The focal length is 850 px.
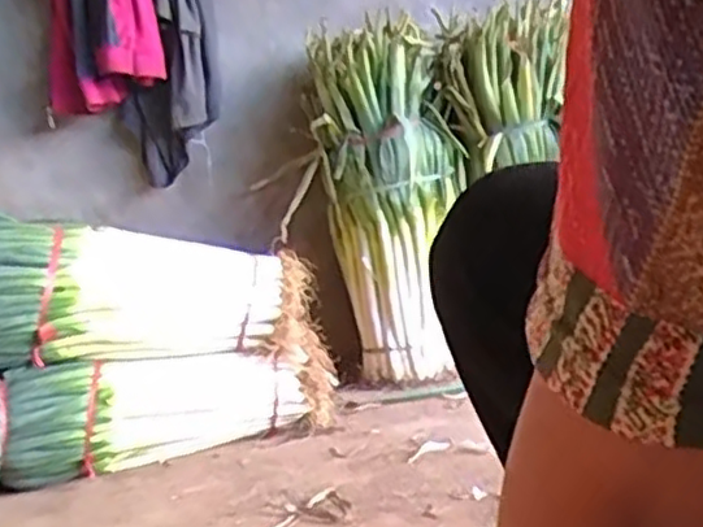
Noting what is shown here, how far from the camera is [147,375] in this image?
1.531 metres

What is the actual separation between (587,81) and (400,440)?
1.322 meters

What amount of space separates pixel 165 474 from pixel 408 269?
67.0 centimetres

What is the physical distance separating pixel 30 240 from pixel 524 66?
3.437 ft

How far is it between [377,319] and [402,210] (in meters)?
0.244

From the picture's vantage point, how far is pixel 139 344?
1.540m

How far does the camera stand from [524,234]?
451 millimetres

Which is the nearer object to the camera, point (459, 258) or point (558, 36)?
point (459, 258)

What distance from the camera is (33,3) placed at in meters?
1.593

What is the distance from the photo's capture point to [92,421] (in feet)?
4.841

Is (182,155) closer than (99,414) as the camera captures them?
No

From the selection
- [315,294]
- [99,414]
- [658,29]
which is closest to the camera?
[658,29]

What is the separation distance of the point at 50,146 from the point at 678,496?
1.908 metres

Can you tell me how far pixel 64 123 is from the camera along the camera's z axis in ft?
5.915

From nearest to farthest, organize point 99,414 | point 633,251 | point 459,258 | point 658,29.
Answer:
1. point 658,29
2. point 633,251
3. point 459,258
4. point 99,414

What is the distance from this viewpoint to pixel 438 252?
44.1 centimetres

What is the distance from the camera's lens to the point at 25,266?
145.3cm

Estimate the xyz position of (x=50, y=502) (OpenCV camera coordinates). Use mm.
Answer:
(-498, 396, 1407)

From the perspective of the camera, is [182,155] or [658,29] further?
[182,155]

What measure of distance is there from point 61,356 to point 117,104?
64.7 centimetres

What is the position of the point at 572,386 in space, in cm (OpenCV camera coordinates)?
(6.5, 3.6, 24.9)

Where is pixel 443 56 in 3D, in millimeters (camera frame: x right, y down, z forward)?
(202, -454, 1851)

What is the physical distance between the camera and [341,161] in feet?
5.912
